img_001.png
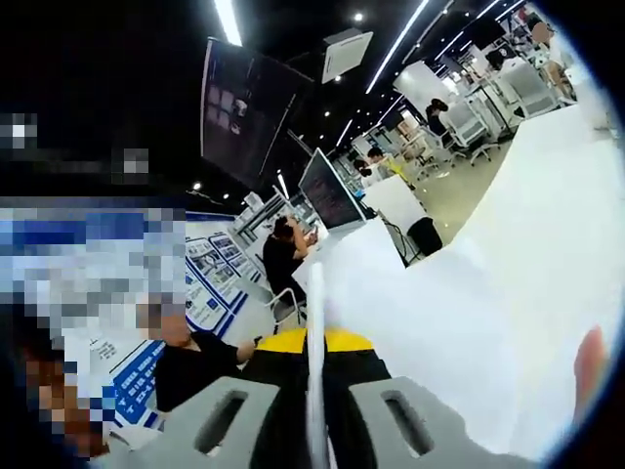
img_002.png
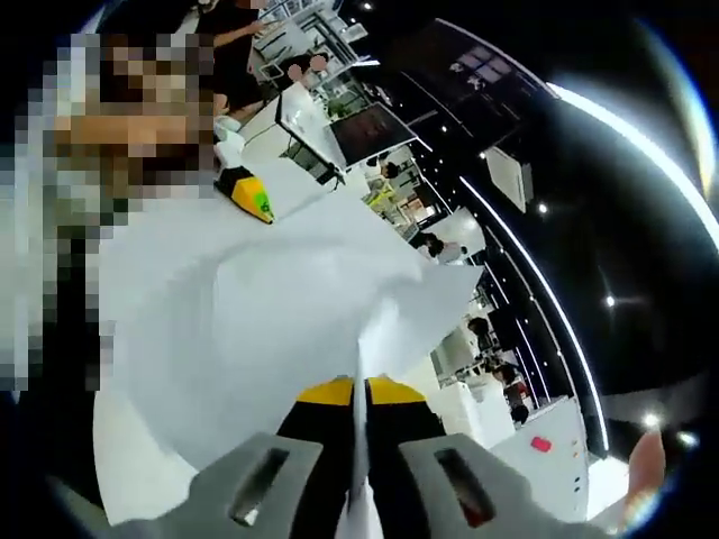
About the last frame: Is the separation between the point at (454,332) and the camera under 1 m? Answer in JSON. {"value": false}
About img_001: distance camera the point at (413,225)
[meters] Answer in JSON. {"value_m": 1.76}
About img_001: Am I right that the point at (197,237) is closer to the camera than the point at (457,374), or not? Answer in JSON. {"value": false}
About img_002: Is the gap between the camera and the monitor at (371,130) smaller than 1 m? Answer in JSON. {"value": true}
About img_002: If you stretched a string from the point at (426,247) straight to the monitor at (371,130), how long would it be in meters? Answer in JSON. {"value_m": 2.80}
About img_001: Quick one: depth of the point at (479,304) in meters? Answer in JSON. {"value_m": 0.23}
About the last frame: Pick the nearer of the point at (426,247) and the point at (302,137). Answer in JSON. {"value": "point at (302,137)"}
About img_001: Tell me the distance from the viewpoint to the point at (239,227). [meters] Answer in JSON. {"value_m": 4.54}
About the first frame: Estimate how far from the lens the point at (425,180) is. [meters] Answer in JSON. {"value_m": 3.57}
